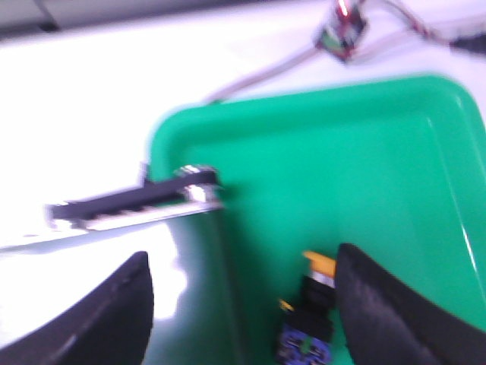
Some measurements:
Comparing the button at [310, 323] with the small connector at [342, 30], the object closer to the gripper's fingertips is the button.
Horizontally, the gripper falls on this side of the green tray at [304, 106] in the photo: left
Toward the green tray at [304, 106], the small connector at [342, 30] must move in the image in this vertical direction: down.
